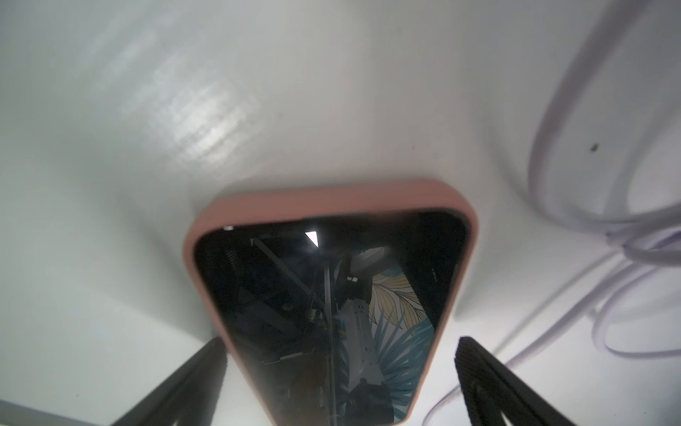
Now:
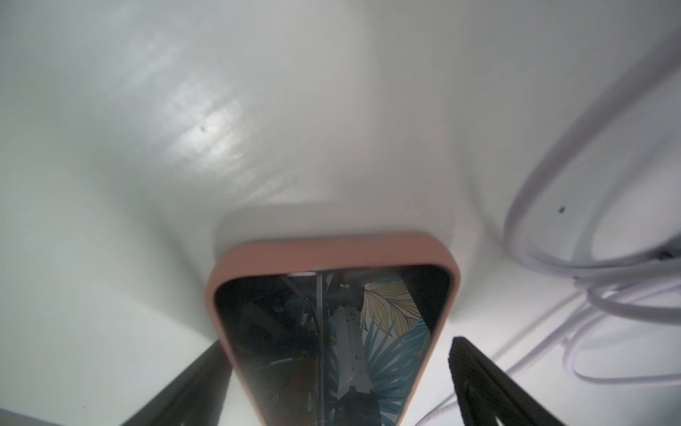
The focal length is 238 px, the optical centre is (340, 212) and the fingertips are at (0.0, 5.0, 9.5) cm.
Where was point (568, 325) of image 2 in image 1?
[598, 291]
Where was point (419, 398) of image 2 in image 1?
[428, 387]
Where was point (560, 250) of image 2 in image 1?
[591, 202]
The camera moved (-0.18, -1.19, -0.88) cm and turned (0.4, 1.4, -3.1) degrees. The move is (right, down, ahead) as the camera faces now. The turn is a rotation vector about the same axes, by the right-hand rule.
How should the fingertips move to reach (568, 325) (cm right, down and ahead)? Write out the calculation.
Match in image 1: (598, 291)
Lens distortion: small, but non-square pixels can throw off triangulation
Depth by eye ≈ 11.8 cm
Right of the camera ≈ 11.3 cm
Down from the camera ≈ 5.2 cm
From the fingertips = (right, down, depth) − fingertips = (11.3, 5.2, 11.8) − (0.0, 5.0, 9.5) = (11.3, 0.2, 2.3) cm
Is that point where the fingertips would close? no
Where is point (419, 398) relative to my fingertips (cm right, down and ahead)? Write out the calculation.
Match in image 1: (428, 387)
Lens distortion: small, but non-square pixels can throw off triangulation
Depth by eye ≈ 14.4 cm
Right of the camera ≈ 4.8 cm
Down from the camera ≈ 10.5 cm
From the fingertips = (right, down, depth) − fingertips = (4.8, 10.5, 14.4) − (0.0, 5.0, 9.5) = (4.8, 5.5, 4.9) cm
Is that point where the fingertips would close? no
